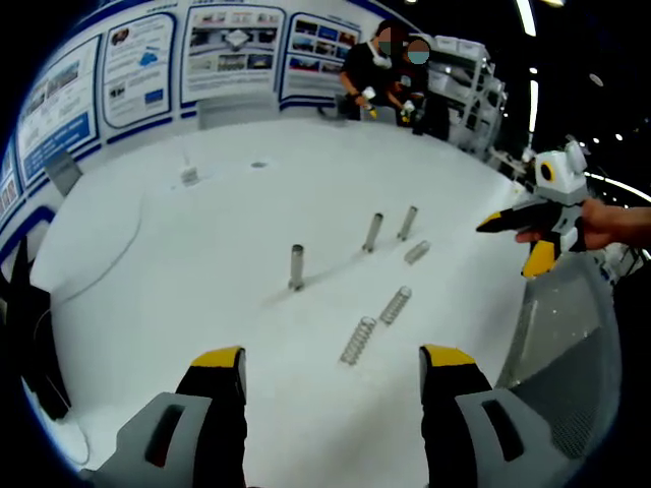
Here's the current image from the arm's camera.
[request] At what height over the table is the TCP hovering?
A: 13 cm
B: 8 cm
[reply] B
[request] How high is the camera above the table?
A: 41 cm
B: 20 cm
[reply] B
